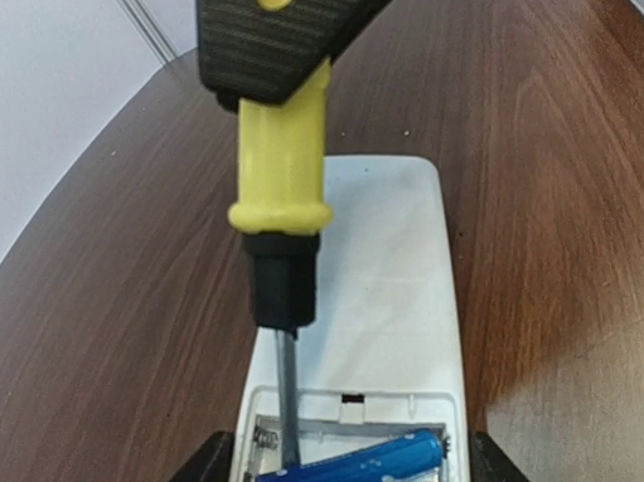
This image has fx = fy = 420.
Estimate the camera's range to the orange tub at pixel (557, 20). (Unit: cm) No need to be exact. There isn't an orange tub in this view.
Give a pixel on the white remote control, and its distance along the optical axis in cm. (383, 262), 12cm
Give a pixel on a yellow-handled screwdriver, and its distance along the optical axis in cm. (282, 147), 7cm
